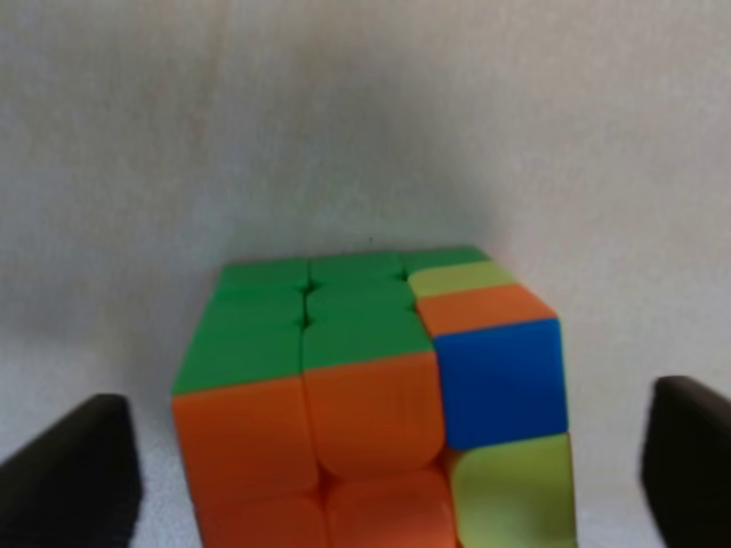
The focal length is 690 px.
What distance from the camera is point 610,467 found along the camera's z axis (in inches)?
6.64

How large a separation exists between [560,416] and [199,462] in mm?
51

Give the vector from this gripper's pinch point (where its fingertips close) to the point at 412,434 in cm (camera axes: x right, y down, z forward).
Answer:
(0.3, -0.5, -2.1)

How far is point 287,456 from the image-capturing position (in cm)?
9.7

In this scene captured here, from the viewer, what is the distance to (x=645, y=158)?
150 mm

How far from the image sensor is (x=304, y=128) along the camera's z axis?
14.1cm

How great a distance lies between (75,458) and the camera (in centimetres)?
9.7

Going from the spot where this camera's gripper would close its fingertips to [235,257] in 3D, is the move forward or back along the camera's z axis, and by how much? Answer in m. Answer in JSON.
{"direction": "forward", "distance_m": 0.026}

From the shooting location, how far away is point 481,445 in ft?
0.331

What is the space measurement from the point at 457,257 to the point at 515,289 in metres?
0.028

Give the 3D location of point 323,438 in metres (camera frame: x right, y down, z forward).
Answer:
(-0.006, 0.023, 0.098)

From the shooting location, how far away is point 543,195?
5.90 inches

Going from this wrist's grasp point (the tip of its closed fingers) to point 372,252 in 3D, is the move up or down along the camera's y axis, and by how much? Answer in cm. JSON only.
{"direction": "up", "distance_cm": 3.3}

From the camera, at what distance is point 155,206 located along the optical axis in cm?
14.1

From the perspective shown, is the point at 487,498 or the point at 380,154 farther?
the point at 380,154

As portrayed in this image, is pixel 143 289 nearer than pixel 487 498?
No

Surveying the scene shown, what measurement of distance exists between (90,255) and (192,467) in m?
0.064

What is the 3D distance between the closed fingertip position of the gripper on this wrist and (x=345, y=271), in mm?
33

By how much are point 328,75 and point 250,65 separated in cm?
1.5

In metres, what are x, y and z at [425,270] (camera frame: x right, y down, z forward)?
(0.011, -0.001, 0.131)

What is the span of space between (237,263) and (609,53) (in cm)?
8.8

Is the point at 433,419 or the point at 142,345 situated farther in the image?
the point at 142,345

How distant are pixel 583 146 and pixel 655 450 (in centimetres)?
6.5

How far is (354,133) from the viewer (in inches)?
5.59

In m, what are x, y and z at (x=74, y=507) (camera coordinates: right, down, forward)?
(-0.040, 0.032, 0.097)
